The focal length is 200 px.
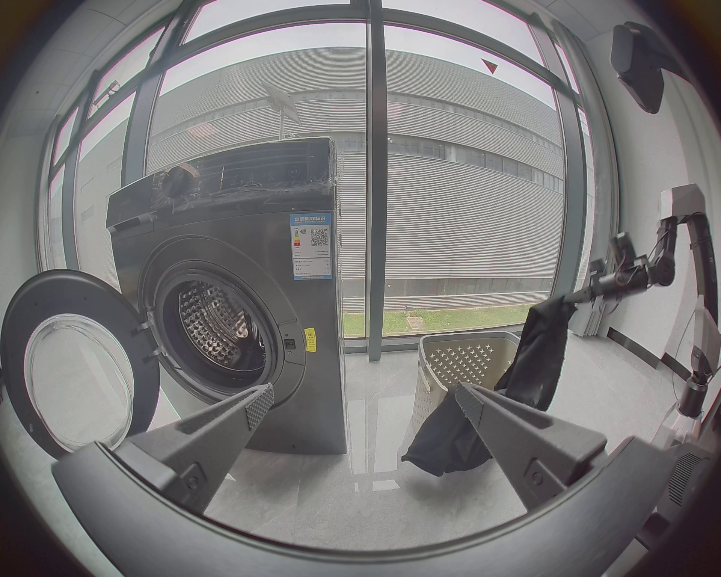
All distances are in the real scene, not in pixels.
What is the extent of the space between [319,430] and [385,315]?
0.726 metres

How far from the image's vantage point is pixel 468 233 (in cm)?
96.6

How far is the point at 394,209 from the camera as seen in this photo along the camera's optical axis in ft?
2.948

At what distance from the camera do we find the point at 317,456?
1.686 ft

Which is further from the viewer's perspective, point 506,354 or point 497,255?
point 497,255

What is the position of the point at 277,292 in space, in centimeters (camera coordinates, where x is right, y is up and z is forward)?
(-14.9, -0.7, 33.6)

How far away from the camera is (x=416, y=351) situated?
43.46 inches

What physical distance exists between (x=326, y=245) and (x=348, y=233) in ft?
2.073

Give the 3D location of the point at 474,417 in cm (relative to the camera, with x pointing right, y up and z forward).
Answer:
(5.6, -6.3, 7.6)

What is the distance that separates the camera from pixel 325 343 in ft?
1.223

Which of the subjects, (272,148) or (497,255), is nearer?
(272,148)

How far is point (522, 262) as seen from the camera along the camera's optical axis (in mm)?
1060

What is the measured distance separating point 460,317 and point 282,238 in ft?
3.837

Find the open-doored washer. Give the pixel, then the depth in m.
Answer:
[247,301], 0.343 m

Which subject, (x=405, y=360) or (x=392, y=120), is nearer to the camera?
(x=392, y=120)

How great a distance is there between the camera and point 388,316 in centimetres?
110.1

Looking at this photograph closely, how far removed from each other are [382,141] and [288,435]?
111.8cm

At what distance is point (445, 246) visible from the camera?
985 mm
